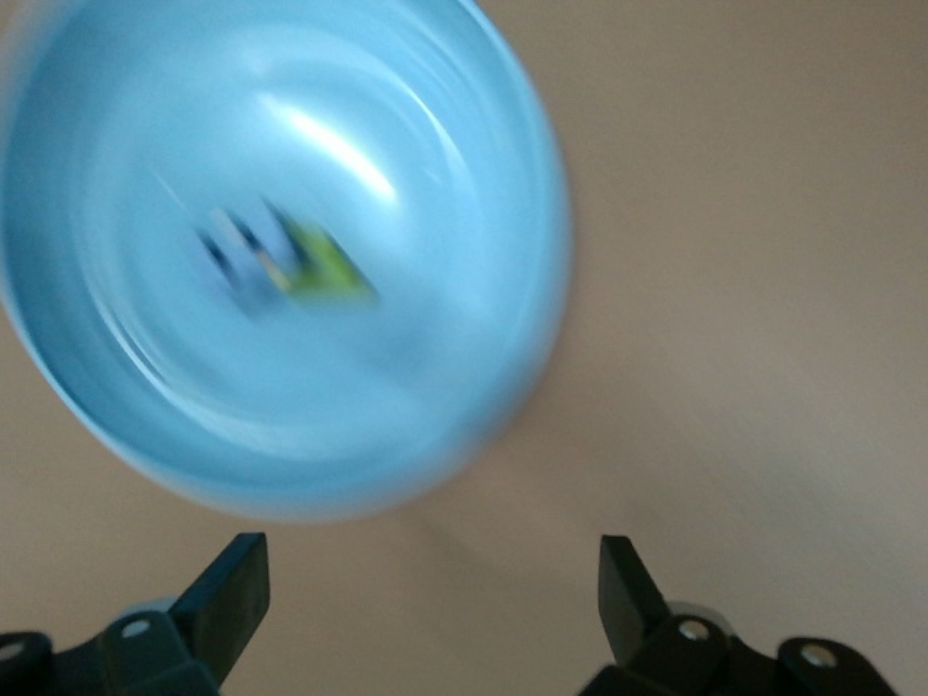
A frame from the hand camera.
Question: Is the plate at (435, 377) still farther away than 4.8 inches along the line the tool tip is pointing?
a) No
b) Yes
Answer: a

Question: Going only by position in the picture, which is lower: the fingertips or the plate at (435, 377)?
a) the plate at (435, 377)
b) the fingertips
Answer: b

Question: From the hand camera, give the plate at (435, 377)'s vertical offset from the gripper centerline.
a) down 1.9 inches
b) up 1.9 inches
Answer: b

